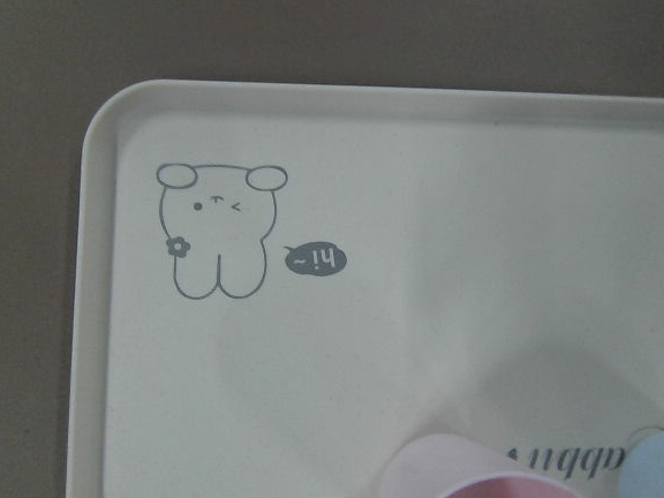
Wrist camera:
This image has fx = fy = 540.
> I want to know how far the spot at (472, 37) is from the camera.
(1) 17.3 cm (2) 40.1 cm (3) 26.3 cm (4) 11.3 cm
3
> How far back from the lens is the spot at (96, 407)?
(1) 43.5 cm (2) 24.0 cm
2
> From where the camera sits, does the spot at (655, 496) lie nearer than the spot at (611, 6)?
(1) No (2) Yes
2
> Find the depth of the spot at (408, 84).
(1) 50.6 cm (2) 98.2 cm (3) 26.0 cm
3
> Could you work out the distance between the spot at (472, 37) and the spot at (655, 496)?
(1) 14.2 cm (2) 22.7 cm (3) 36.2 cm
2
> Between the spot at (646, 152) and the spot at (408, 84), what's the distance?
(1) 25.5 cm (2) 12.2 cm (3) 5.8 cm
2
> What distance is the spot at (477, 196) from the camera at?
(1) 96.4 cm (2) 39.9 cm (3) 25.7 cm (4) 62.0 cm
3
